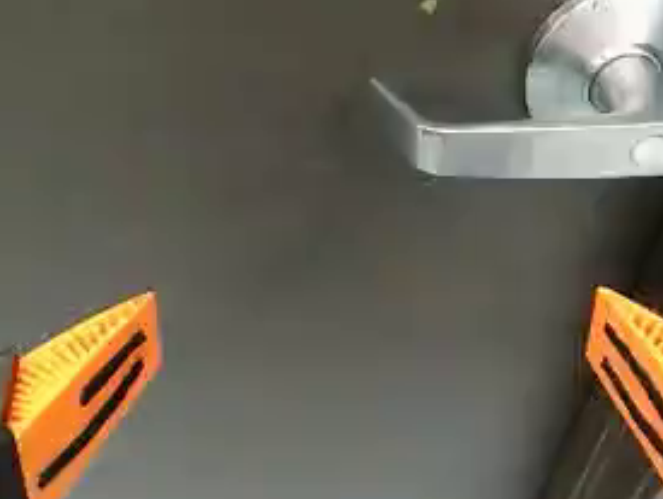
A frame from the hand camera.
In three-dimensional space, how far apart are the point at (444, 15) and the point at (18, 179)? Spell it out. twenty-five centimetres
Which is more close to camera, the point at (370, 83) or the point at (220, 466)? the point at (370, 83)
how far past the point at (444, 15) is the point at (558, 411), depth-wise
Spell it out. twenty-three centimetres
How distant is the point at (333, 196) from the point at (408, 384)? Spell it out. nineteen centimetres
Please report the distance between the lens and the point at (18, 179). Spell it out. thirty-two centimetres
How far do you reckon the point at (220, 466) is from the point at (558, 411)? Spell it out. thirty centimetres
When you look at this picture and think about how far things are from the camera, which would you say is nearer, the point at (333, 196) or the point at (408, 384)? the point at (333, 196)
